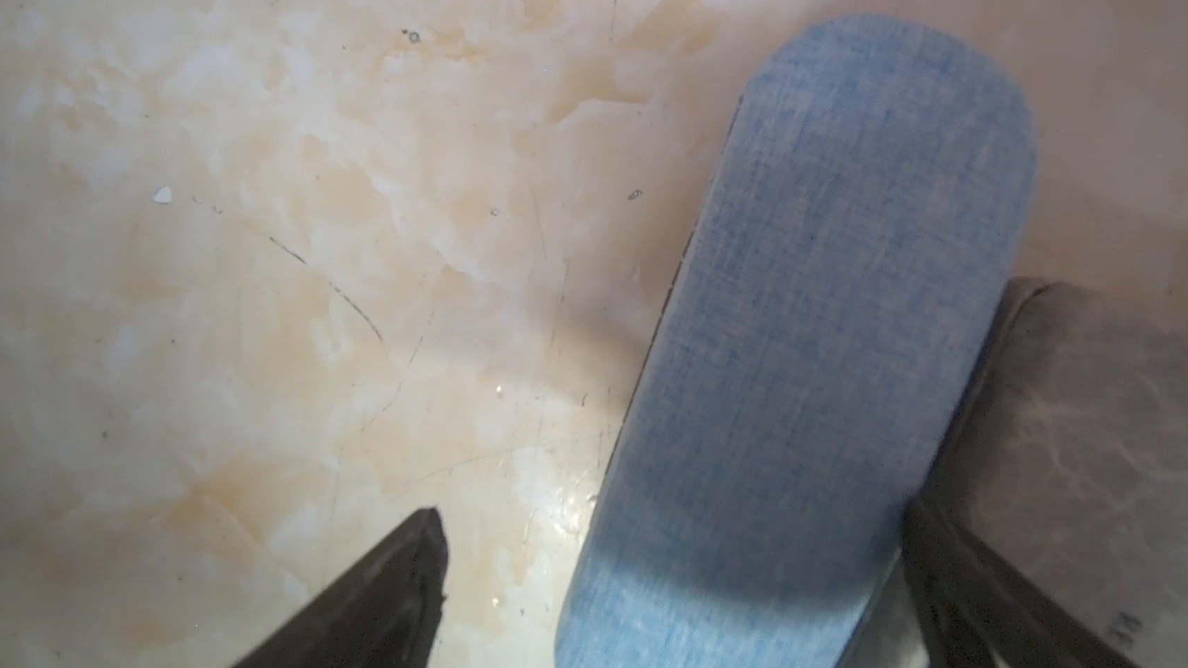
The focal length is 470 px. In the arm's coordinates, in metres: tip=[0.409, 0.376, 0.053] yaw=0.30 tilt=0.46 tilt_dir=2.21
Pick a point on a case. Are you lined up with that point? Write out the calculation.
Case: at (827, 336)
Spot straight below the gripper: (672, 532)
Offset right in the picture ≈ 0.030 m
Offset up in the picture ≈ 0.040 m
Picture right, in the arm's axes = (cos(yaw), sin(yaw)) = (cos(0.30), sin(0.30)) = (0.955, 0.296)
Picture up, in the arm's axes = (-sin(yaw), cos(yaw)) = (-0.296, 0.955)
Move = offset right * picture right + offset up * picture up = 0.030 * (0.955, 0.296) + 0.040 * (-0.296, 0.955) = (0.017, 0.047) m
Target = tip + move = (0.409, 0.376) + (0.017, 0.047) = (0.426, 0.423) m
Length of the move = sqrt(0.017^2 + 0.047^2) = 0.050 m
Lined up (within 0.02 m)? 0.050 >= 0.02, so no
